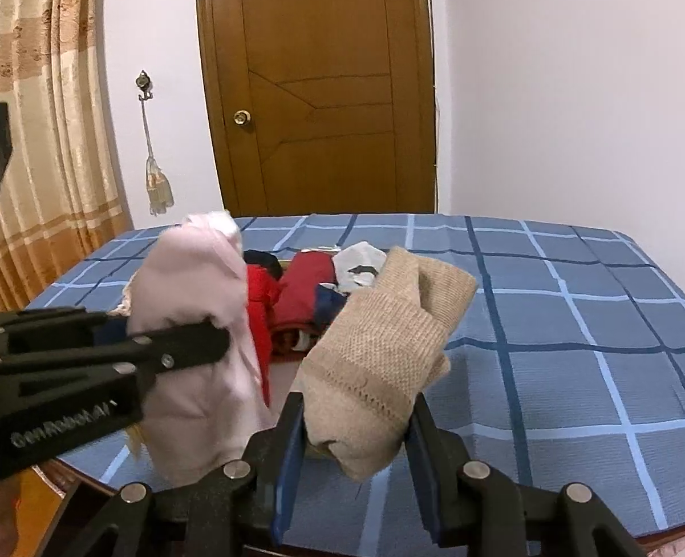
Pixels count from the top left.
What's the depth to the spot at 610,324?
Approximately 31.7 cm

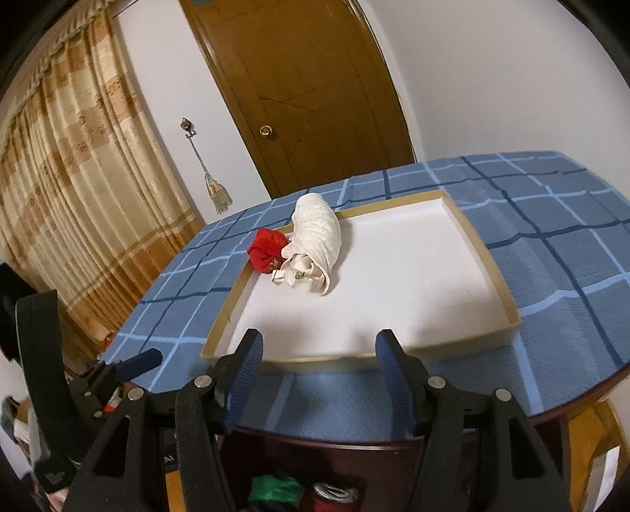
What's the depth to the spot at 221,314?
Approximately 28.2 cm

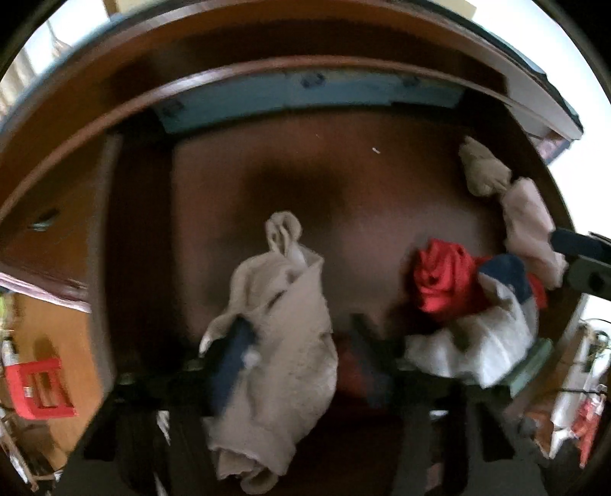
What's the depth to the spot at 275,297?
Approximately 11.8 cm

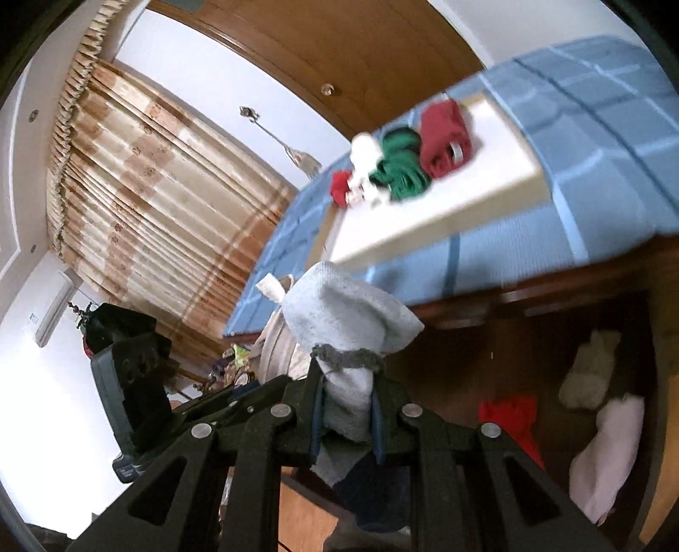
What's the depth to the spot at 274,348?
Approximately 18.3 cm

